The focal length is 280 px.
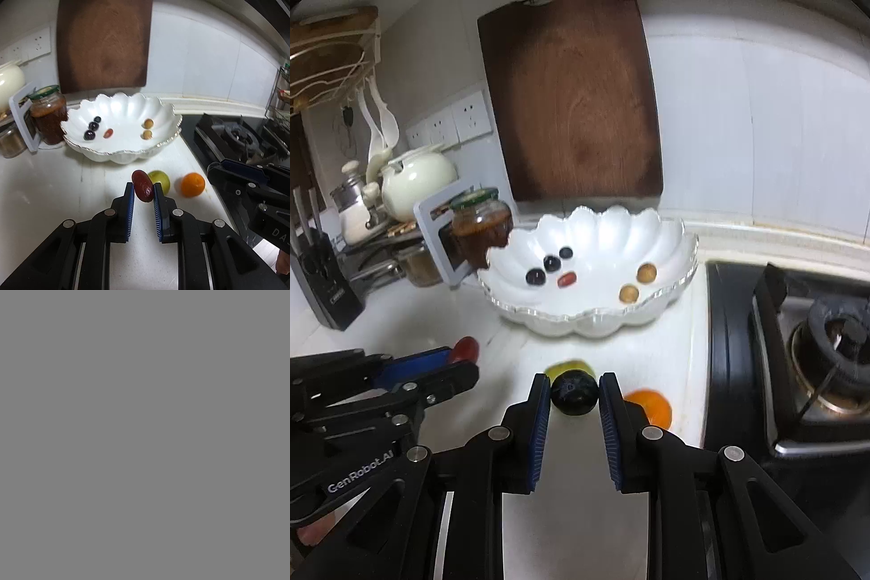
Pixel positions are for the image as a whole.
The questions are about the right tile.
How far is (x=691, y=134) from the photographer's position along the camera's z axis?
1.126 feet

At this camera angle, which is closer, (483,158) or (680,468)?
(680,468)

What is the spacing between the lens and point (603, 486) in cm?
16.9

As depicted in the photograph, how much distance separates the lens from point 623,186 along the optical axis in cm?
40.0

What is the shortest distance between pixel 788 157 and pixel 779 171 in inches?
1.22

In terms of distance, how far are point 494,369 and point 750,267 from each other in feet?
1.250

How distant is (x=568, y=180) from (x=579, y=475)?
41.0 cm

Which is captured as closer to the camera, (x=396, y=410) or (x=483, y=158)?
(x=396, y=410)

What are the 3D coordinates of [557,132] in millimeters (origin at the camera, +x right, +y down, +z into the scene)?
(-33, -249, 383)

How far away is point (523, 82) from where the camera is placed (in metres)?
0.343

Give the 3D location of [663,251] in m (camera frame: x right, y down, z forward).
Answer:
(0.121, -0.057, 0.384)

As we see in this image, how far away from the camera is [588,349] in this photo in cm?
29.3

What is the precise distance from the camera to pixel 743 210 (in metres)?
0.378

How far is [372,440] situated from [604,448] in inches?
7.01

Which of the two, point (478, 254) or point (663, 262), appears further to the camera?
point (478, 254)

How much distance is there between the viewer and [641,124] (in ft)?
1.094

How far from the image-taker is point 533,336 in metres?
0.324
